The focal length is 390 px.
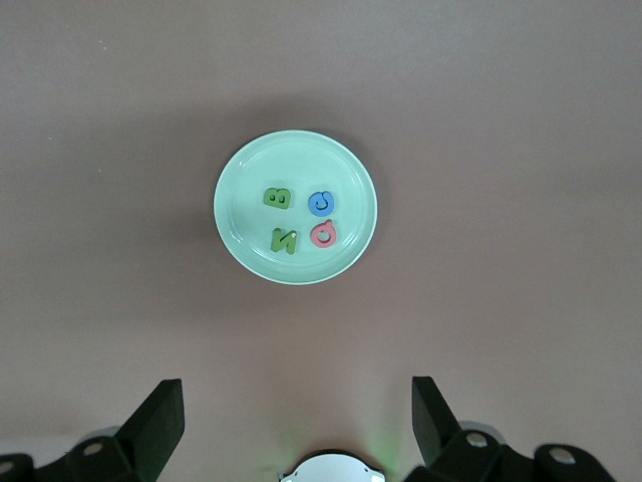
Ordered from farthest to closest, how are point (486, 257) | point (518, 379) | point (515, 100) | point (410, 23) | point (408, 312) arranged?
point (518, 379)
point (408, 312)
point (486, 257)
point (515, 100)
point (410, 23)

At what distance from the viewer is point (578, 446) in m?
0.668

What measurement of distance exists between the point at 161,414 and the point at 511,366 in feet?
1.960

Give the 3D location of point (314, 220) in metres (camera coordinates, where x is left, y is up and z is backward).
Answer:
(0.011, 0.028, -0.499)

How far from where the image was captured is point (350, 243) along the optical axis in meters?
0.503

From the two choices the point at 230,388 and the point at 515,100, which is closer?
the point at 515,100

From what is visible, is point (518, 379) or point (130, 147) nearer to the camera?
point (130, 147)

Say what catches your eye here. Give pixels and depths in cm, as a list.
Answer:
- blue letter (321, 202): 48.5 cm
- pink letter (323, 235): 50.4 cm

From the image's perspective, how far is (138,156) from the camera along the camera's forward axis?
18.44 inches

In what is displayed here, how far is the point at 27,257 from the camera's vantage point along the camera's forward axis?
0.523 m

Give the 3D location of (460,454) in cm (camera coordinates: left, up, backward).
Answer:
(-3.5, -5.4, -9.8)

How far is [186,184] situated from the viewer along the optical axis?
0.482 m

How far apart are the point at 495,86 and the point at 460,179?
11.0 centimetres

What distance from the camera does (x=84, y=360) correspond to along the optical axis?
59.3 centimetres

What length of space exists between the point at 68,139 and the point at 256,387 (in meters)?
0.432

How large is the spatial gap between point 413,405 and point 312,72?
383mm

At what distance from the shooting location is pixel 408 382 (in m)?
0.609

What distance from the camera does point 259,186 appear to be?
48.1cm
